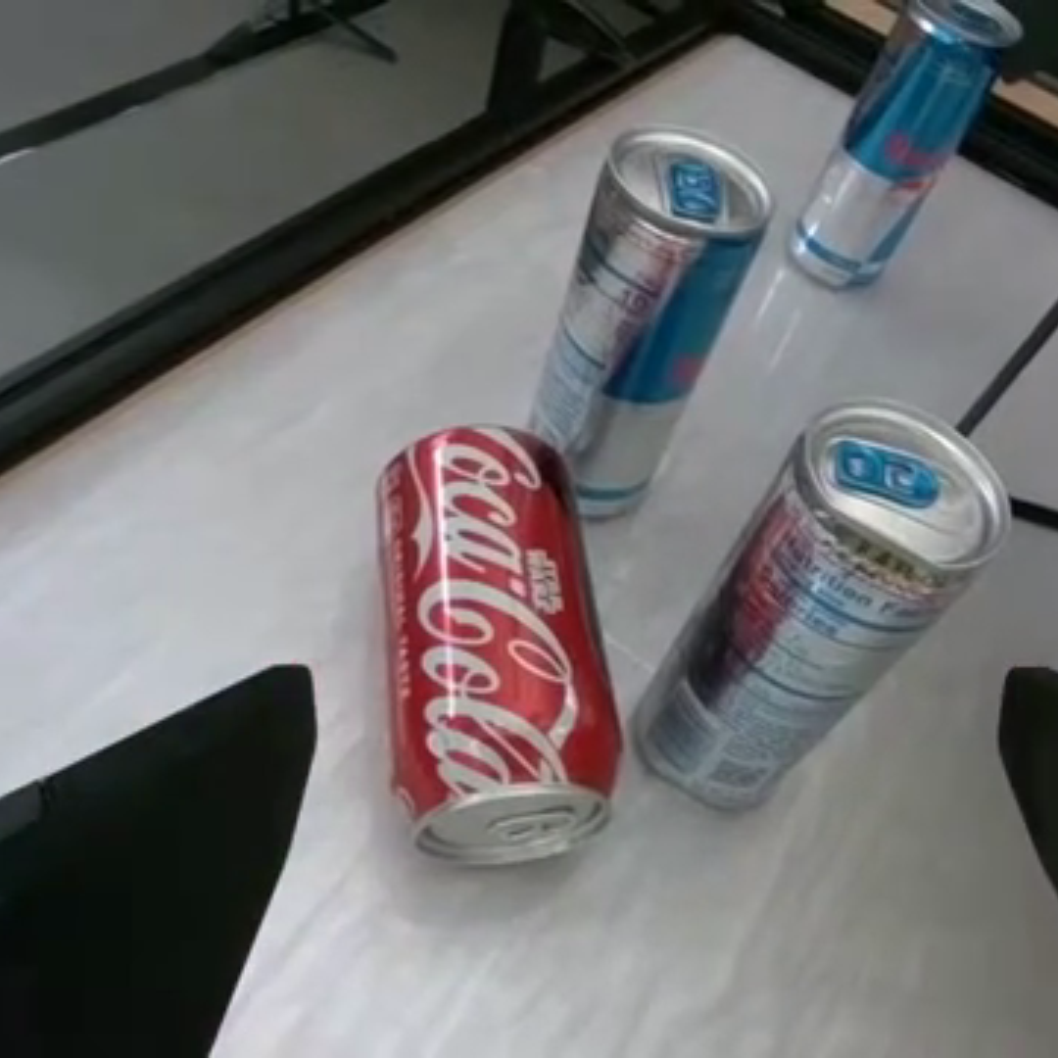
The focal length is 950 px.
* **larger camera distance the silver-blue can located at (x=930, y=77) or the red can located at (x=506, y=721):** the silver-blue can
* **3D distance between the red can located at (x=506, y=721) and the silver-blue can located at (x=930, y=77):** 0.35 m
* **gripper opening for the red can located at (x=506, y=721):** 0.06 m
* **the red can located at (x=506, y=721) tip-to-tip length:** 0.13 m
